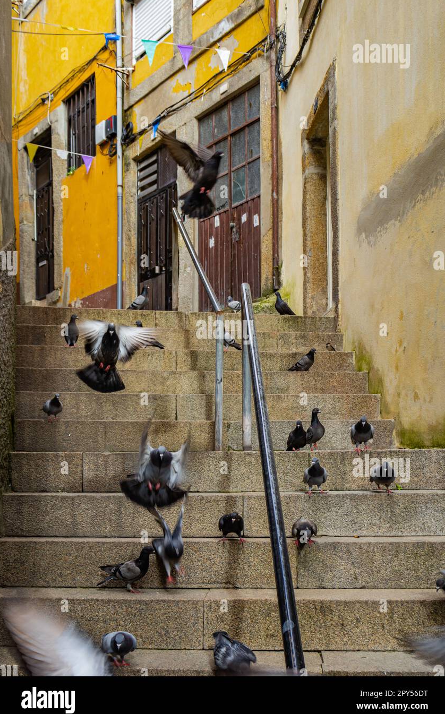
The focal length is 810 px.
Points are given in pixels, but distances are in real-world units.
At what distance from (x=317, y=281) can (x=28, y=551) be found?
5.38 metres

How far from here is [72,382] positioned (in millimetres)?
5319

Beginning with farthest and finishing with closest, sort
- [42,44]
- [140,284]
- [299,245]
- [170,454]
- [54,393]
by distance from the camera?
[42,44] > [140,284] > [299,245] > [54,393] > [170,454]

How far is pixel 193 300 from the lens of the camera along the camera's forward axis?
36.8 feet

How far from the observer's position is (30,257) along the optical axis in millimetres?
15982

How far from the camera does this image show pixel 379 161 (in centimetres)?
586

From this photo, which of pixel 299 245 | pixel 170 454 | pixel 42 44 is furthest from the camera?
pixel 42 44

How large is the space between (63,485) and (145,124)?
9.14m

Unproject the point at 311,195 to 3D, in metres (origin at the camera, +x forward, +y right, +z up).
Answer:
(8.56, 0.94, 1.70)

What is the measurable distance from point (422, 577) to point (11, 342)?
252 centimetres

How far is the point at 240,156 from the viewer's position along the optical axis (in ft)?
34.2

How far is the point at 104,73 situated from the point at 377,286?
9.02m

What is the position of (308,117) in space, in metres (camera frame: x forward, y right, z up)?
(8.50, 0.90, 2.50)

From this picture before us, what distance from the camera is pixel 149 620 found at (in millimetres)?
3425

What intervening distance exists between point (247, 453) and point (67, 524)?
1018 millimetres

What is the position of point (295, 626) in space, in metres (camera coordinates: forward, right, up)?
(2.43, 0.22, -0.80)

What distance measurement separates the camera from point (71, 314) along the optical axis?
20.8ft

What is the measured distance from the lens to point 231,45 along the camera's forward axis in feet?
34.2

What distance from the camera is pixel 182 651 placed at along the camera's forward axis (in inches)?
133

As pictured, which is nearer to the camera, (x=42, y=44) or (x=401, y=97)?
(x=401, y=97)

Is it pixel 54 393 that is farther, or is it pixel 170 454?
pixel 54 393

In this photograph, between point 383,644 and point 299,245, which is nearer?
point 383,644

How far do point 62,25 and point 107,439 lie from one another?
11984 mm
